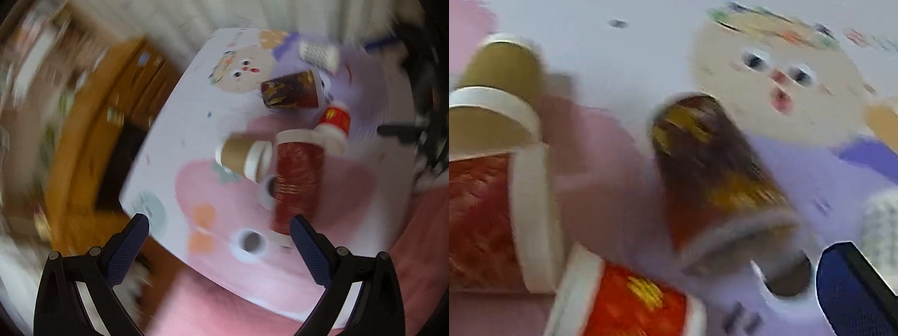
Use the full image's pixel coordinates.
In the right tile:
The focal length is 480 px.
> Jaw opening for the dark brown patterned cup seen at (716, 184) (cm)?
6.4 cm
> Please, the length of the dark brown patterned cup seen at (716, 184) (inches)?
4.8 in
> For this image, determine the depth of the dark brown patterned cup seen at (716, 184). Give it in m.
0.267 m
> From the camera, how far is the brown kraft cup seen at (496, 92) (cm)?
30.9 cm
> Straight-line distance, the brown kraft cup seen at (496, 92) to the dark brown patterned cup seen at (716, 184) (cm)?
15.4 cm
